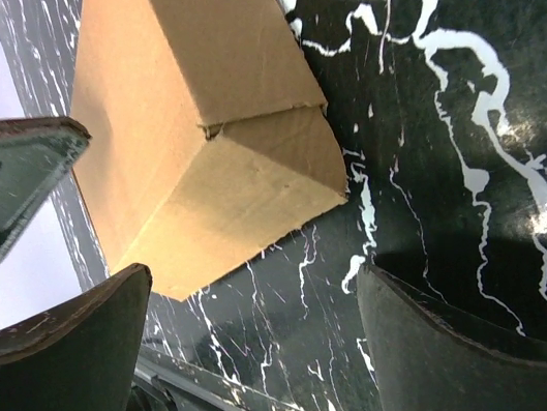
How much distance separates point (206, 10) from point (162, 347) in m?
0.338

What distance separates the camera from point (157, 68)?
5.16 inches

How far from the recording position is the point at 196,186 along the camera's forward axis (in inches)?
5.58

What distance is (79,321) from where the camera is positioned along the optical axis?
0.090m

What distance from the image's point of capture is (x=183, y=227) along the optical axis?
0.559ft

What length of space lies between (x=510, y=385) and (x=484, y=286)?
61 mm

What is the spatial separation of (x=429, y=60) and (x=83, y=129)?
0.141m

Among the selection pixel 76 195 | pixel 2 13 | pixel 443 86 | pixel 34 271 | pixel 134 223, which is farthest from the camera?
pixel 34 271

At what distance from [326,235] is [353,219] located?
1.7 cm

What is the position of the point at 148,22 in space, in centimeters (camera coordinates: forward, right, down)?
(12.8, -3.9, -5.8)

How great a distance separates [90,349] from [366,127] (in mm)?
105

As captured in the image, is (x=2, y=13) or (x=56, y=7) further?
(x=2, y=13)

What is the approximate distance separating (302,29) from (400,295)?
0.098 meters

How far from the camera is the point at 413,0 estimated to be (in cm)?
11.4

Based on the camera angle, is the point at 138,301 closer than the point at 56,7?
Yes

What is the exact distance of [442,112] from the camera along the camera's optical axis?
0.115m

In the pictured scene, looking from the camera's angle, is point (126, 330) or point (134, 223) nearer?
point (126, 330)

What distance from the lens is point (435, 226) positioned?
0.125m

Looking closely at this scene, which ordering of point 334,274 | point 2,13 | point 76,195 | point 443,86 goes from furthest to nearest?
point 2,13 > point 76,195 > point 334,274 > point 443,86

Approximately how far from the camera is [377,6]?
122 millimetres

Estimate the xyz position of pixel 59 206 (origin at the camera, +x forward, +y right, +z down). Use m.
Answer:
(0.649, -0.351, 0.002)

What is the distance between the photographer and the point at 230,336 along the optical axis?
26.0cm

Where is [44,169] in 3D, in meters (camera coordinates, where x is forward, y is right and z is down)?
(0.174, -0.100, -0.016)
